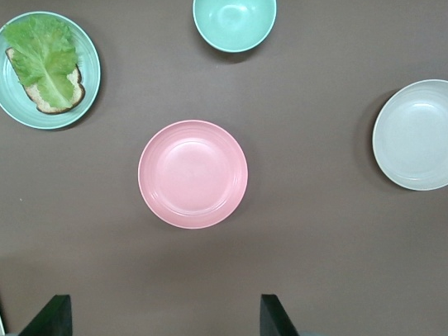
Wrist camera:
**Question:** Do the fingers need to come up or go down in the wrist cam's view to aim at the pink plate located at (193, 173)? Use a full sentence.
**Answer:** To aim directly at the pink plate, the end effector must shift, in its own camera frame, up.

**Question:** Identify whether the pink plate is left or right of the gripper in the image. Use a full sentence.
**Answer:** With the gripper as reference, the pink plate sits to the right.

**Question:** How deep is the pink plate relative to the fingertips, in the gripper's pointing direction? Use a full sentence.
**Answer:** The along-axis distance from the fingertips to the pink plate works out to 17.1 inches.

